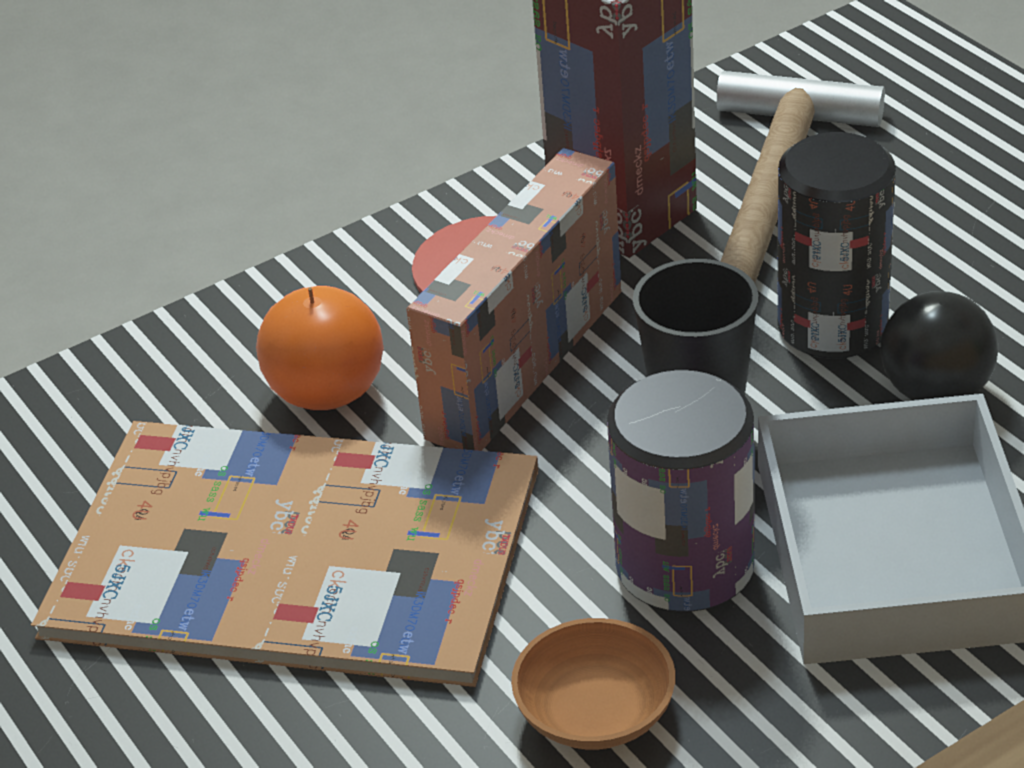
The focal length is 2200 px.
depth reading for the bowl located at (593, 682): 111.5 centimetres.
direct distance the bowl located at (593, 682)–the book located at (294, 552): 18.7 centimetres.
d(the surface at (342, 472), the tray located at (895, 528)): 30.8 centimetres.
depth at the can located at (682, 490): 109.2 centimetres.
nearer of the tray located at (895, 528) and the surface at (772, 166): The tray located at (895, 528).
